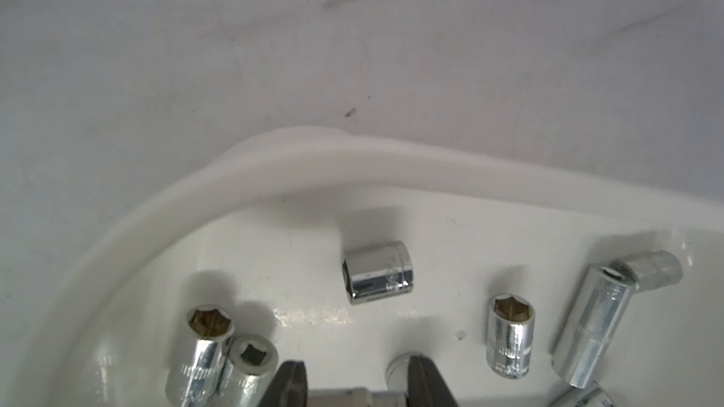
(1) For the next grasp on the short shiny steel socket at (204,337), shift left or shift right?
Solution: Left
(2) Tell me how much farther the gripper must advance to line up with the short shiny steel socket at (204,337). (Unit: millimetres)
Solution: 15 millimetres
